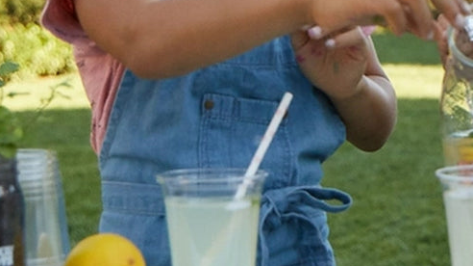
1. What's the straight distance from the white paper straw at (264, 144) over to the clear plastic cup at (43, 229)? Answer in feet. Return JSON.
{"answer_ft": 0.8}
